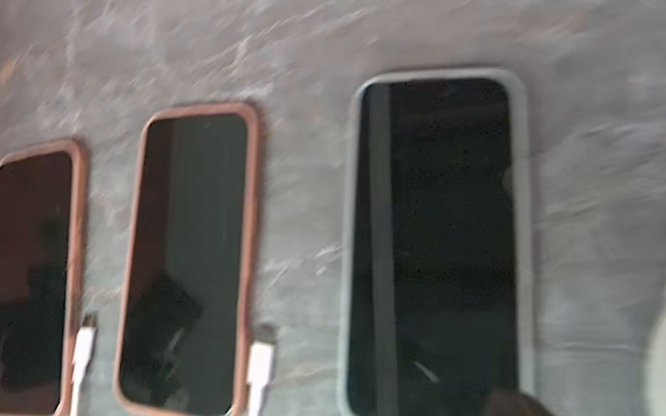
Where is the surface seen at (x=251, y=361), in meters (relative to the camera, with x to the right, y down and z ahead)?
(-0.042, 0.068, 0.294)

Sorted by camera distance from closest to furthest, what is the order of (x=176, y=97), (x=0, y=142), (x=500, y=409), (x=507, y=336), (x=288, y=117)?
(x=500, y=409) < (x=507, y=336) < (x=288, y=117) < (x=176, y=97) < (x=0, y=142)

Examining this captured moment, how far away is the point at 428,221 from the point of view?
27.8cm

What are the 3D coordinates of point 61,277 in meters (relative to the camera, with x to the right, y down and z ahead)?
(-0.163, 0.040, 0.329)

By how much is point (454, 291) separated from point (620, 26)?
0.13 metres

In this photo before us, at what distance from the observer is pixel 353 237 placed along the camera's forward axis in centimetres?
28.6

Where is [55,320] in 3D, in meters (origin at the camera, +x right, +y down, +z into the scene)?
(-0.163, 0.063, 0.326)

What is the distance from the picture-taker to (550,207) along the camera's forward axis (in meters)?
0.27

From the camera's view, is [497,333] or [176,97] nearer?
[497,333]

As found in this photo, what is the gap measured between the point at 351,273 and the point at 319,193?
1.66 inches

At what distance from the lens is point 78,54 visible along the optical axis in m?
0.37

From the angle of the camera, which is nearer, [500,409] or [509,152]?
[500,409]

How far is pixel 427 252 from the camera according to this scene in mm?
275

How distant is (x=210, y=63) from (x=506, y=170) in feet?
0.56

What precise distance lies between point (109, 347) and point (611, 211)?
0.25 m

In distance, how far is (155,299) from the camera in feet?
1.01

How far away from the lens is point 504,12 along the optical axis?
0.29 metres

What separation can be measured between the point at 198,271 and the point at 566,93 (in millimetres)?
192

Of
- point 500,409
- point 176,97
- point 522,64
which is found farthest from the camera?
point 176,97

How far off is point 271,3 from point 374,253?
0.15 metres

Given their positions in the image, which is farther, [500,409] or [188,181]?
[188,181]

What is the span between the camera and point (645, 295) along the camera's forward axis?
258mm

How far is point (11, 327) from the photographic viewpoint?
1.095 feet
